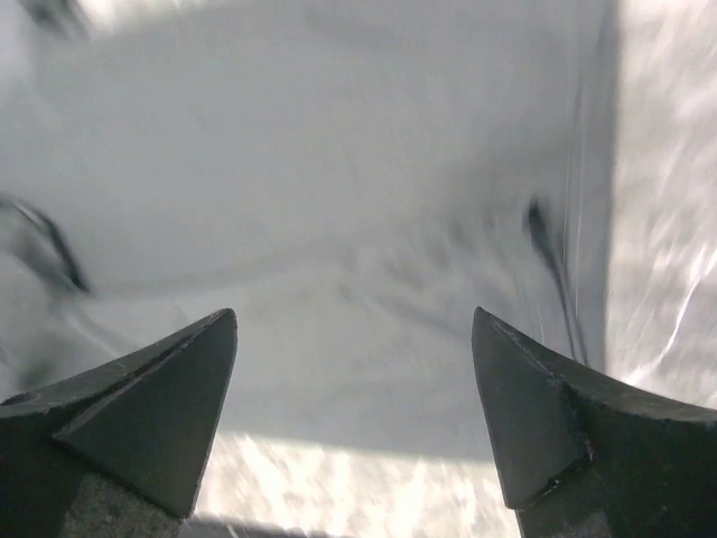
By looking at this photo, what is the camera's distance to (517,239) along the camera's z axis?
0.704 feet

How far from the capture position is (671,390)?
201 mm

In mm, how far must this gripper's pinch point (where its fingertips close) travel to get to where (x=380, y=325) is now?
106

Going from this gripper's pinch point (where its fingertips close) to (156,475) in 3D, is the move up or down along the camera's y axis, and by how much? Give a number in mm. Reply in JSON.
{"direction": "down", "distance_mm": 27}

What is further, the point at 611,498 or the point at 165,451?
the point at 165,451

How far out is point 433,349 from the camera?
0.796 ft

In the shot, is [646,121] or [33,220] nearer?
[646,121]

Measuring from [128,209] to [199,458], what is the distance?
9.92 inches

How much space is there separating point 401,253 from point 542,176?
8.0 cm

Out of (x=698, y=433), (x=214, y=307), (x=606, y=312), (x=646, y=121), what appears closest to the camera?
(x=698, y=433)

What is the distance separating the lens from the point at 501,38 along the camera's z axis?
199mm

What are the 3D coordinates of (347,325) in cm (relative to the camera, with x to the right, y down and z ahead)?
(-1.2, 3.5, 26.2)

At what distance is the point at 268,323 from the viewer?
0.29 metres

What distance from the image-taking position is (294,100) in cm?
24.6

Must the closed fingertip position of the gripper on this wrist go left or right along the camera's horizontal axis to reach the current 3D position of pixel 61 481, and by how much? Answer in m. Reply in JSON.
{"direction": "left", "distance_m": 0.041}

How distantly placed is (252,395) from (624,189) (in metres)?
0.25

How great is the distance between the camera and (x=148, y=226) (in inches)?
12.21

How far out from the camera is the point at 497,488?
0.807 ft

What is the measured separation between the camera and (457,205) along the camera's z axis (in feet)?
0.73

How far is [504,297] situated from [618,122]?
0.305ft

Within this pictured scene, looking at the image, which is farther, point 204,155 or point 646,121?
point 204,155

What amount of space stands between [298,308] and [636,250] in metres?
0.18

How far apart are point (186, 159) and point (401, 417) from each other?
0.21 metres

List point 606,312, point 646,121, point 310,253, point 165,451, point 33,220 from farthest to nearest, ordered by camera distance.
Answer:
point 33,220 → point 310,253 → point 606,312 → point 646,121 → point 165,451

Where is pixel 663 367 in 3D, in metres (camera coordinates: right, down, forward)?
(0.136, 0.046, 0.201)

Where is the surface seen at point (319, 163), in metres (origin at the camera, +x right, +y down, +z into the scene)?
(-0.027, -0.058, 0.248)

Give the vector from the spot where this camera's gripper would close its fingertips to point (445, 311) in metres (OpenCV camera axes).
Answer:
(0.047, 0.005, 0.086)
